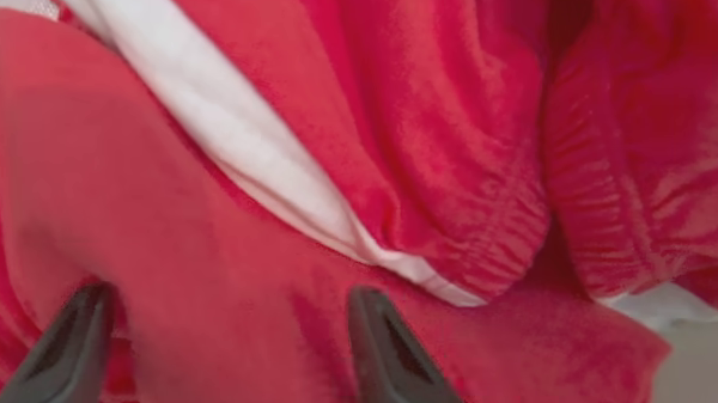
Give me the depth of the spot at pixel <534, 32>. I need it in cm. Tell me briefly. I'd say 14.0 cm.
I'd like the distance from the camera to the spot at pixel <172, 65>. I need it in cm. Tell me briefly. Somewhere near 11.9 cm.
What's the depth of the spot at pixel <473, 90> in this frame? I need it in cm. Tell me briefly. About 13.9 cm.
